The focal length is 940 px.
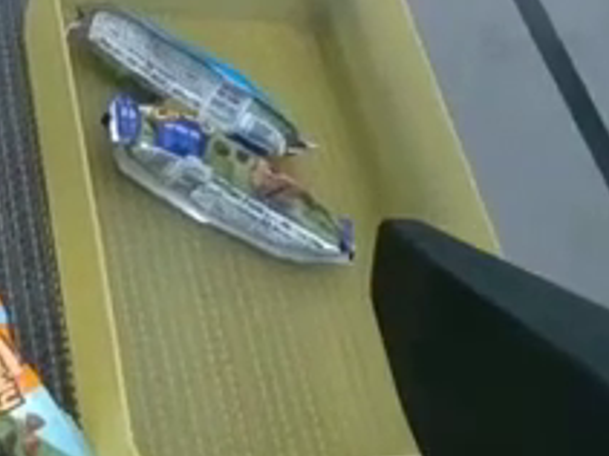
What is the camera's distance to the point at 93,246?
34.6cm

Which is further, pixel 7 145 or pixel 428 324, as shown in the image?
pixel 7 145

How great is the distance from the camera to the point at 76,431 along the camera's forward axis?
357 mm

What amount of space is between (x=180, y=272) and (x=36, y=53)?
123mm

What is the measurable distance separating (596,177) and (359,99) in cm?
151.3

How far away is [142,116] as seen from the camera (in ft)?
1.397

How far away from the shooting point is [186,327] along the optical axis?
42.1 cm

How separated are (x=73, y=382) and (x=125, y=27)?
173mm

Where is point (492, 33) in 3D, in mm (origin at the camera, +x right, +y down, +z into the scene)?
(362, -395, 1990)

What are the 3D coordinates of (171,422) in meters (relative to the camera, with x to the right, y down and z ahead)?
(-0.057, 0.081, 0.400)

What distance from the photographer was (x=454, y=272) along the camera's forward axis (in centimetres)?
9.5

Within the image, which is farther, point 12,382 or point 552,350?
point 12,382

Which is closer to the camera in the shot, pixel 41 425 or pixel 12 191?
pixel 41 425

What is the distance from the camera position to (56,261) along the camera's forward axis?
0.400 meters

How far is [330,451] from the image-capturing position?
0.433 metres

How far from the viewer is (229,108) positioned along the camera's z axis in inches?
17.71

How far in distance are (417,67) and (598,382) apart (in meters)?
0.406

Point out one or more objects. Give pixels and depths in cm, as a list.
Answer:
- tan-orange bar (38, 448): 34.4 cm
